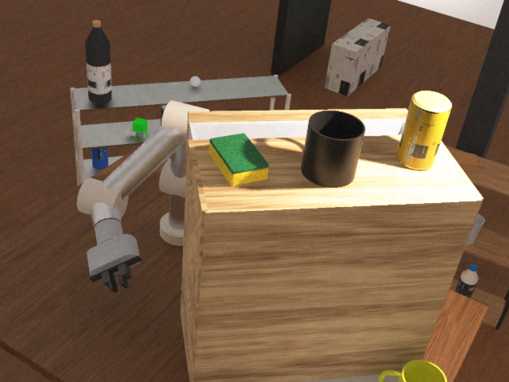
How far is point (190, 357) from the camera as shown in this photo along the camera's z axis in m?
1.26

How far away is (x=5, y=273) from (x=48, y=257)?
98 mm

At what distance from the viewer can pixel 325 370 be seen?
4.305ft

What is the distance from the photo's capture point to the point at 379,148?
120.7 cm

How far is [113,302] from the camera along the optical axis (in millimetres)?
1441

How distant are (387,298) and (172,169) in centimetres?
56.4

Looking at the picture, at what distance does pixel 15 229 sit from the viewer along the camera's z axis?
159.2 cm

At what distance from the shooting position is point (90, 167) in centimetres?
282.2

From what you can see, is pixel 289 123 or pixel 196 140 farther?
pixel 289 123

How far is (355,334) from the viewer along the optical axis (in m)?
1.26

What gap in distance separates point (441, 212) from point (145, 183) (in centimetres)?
90.2

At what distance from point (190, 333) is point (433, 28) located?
4.60 metres

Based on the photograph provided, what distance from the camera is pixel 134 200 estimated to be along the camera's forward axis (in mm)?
1720

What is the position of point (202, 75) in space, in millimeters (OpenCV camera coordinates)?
(-332, -737, 4311)

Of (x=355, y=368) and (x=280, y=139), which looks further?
(x=355, y=368)

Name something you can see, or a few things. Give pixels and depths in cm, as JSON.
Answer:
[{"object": "mug", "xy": [330, 153], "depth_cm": 105.8}, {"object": "can", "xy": [423, 130], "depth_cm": 111.2}]

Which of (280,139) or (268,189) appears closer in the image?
(268,189)

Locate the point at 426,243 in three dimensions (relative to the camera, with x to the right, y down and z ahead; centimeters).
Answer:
(29.2, 8.8, 114.6)
